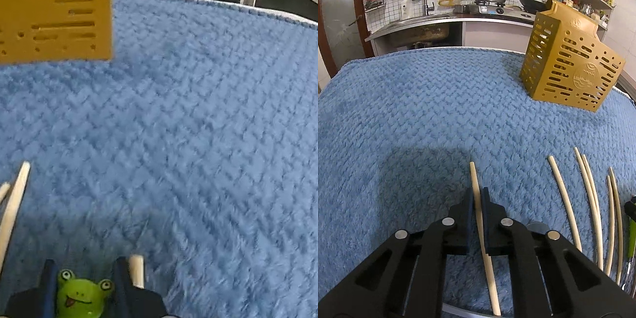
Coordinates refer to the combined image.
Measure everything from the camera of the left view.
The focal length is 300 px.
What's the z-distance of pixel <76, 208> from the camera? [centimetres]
14.2 cm
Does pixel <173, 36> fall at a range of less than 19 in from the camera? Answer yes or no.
yes
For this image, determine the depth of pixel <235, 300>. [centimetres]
12.3 cm
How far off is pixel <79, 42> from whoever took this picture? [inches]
8.8 in
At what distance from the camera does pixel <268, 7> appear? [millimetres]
1111 mm
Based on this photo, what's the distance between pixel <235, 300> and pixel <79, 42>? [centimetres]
20.9 cm
